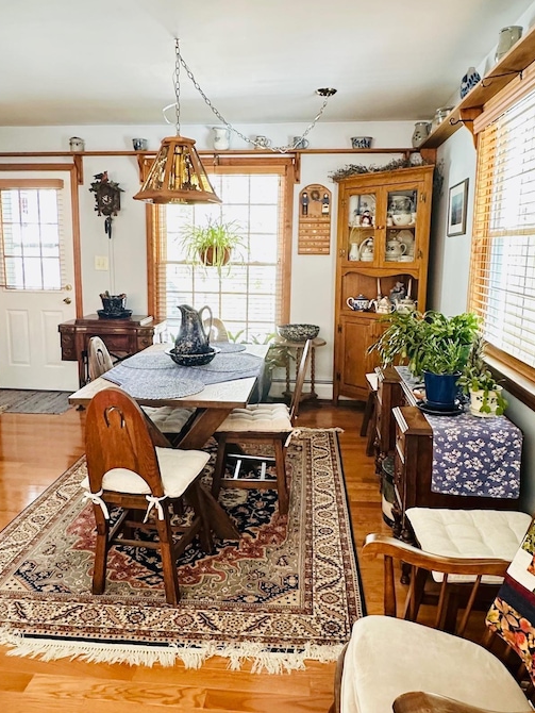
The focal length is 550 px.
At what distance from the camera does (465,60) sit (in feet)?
10.4

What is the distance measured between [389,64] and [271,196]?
182 centimetres

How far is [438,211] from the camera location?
4.30m

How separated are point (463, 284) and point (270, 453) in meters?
1.69

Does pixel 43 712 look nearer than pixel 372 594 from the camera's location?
Yes

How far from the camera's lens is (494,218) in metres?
2.96

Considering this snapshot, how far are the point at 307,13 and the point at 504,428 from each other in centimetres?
208

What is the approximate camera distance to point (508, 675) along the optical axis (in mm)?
1284

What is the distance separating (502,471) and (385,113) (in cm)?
328

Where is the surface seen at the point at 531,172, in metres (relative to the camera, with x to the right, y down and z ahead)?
(1.18, -0.82, 2.45)

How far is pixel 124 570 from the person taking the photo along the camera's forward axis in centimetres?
243

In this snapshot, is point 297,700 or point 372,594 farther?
point 372,594

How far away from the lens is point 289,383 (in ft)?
16.3

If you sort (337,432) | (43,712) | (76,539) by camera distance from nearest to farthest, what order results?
1. (43,712)
2. (76,539)
3. (337,432)

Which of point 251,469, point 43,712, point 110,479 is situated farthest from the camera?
point 251,469

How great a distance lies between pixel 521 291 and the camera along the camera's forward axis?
99.2 inches

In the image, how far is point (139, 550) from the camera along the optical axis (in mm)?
2600

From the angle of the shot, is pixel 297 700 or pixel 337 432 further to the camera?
pixel 337 432

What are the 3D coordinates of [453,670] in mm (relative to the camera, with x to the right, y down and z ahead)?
(422, 712, 1270)

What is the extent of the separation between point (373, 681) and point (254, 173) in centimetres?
434

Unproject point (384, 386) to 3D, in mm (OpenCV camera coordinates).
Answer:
(657, 168, 3100)

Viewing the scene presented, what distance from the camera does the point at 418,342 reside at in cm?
253

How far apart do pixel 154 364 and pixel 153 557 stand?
3.52 feet
